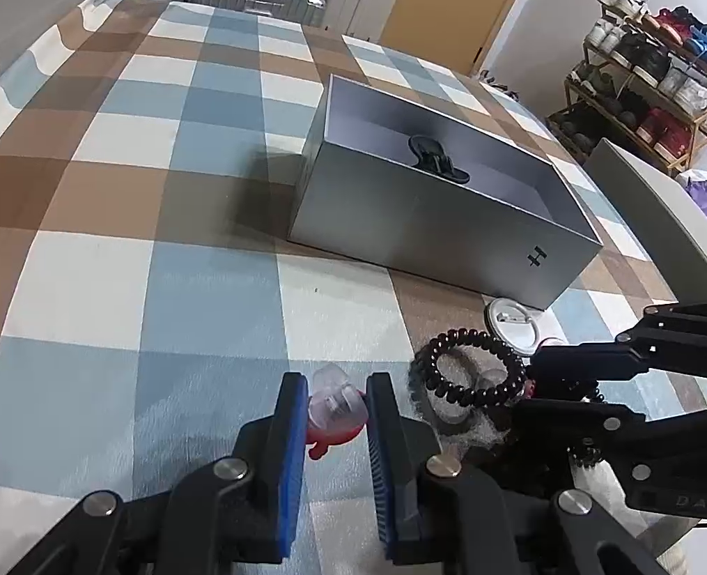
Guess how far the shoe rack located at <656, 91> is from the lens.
approx. 1181 mm
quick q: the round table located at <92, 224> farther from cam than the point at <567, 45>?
no
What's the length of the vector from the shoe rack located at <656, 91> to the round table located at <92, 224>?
approx. 1755 mm
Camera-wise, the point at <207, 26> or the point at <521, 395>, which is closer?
the point at <521, 395>
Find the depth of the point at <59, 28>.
approx. 278 mm
